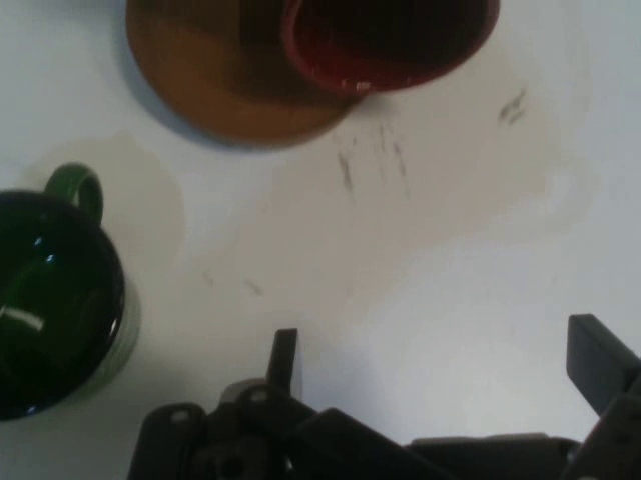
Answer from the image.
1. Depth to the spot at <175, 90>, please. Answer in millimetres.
Approximately 331 millimetres.
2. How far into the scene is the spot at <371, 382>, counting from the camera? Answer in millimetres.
Approximately 313 millimetres.
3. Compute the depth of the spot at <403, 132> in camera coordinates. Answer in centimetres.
Approximately 34.9 centimetres.
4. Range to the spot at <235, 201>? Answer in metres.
Approximately 0.328 metres.
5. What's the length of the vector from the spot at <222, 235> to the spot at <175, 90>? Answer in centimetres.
Approximately 8.4 centimetres.
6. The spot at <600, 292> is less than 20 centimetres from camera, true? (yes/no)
No.
